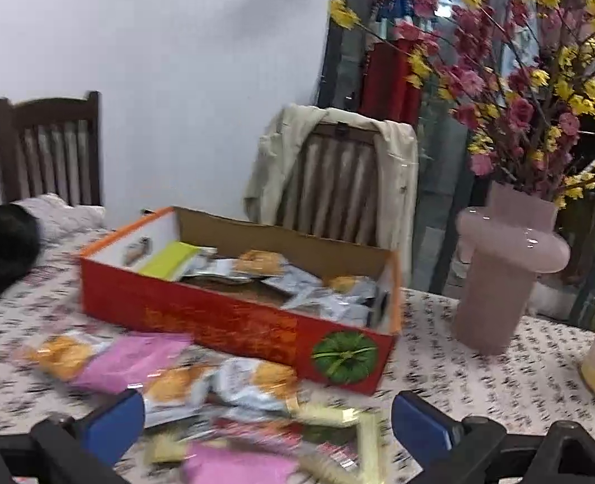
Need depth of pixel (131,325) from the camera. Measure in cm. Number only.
38.8
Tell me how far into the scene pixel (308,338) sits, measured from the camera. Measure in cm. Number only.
34.8
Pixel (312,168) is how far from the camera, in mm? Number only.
1299
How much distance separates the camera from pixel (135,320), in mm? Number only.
384
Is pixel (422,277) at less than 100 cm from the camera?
no
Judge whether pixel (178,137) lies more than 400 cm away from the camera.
no
